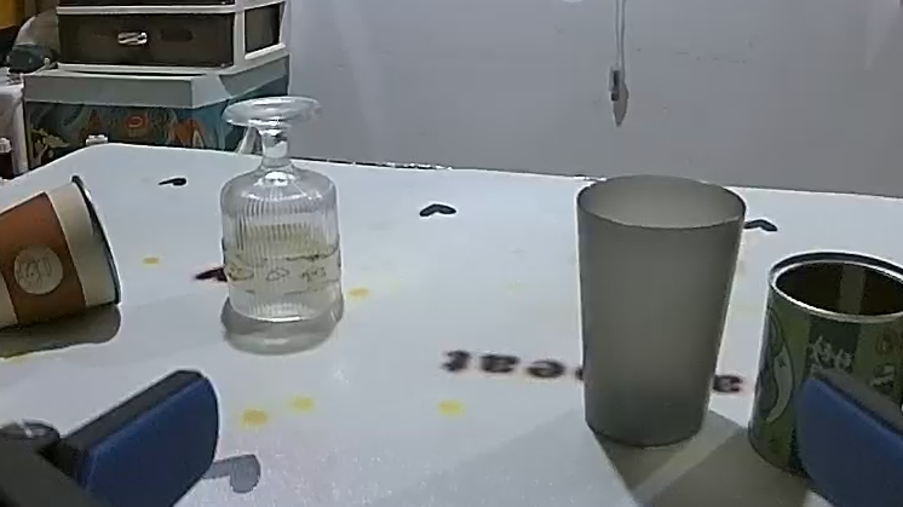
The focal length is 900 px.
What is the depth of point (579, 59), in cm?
138.7
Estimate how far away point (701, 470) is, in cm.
38.3
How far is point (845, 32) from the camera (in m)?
1.290
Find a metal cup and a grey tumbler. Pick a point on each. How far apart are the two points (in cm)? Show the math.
Metal cup: at (856, 322), depth ≈ 34.8 cm
Grey tumbler: at (654, 241), depth ≈ 36.8 cm
Gap across the image ≈ 8.9 cm
Depth gap = 36.8 - 34.8 = 2.0 cm
Straight-line distance = √(gap across the image² + depth gap²) = √(8.9² + 2.0²) = 9.1 cm
